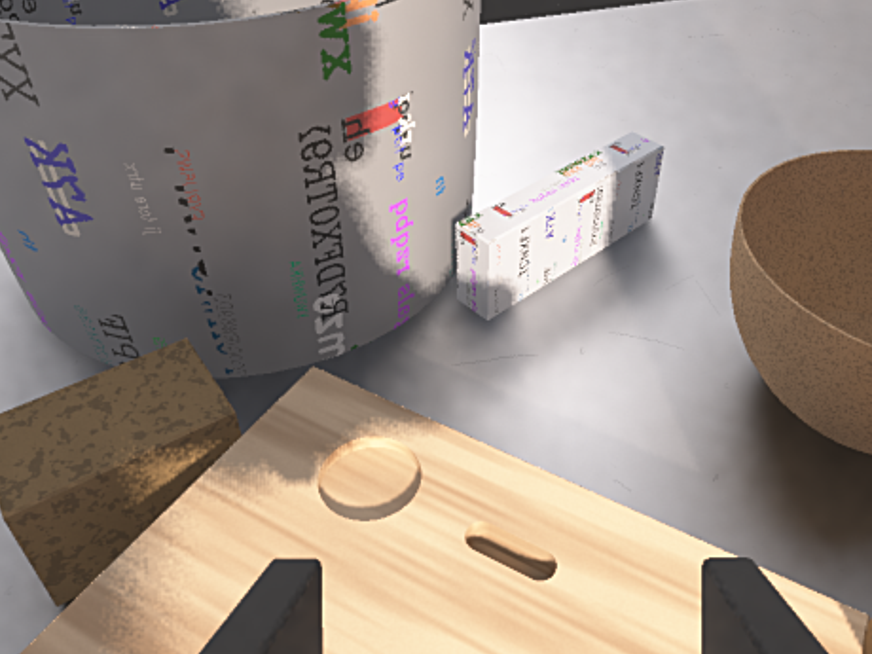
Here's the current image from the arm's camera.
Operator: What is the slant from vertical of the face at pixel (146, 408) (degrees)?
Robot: 90
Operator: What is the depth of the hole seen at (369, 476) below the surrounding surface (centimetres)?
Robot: 0.5
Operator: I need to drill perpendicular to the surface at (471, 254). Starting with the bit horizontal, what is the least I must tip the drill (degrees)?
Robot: 0
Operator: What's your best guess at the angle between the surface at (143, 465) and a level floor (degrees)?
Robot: 89
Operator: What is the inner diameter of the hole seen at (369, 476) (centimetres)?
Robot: 2.8
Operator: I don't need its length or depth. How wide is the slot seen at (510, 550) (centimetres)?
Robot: 0.9
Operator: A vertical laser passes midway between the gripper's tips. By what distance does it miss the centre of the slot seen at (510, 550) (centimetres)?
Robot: 4.5
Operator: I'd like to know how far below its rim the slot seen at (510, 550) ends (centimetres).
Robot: 1.0
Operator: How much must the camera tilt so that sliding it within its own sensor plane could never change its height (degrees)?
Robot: 47
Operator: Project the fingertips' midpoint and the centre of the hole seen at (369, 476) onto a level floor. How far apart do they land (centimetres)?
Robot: 7.6
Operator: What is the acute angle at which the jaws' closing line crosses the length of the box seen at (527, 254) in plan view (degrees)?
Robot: 44
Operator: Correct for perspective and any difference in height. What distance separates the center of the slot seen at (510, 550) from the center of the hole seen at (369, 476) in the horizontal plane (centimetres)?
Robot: 4.3
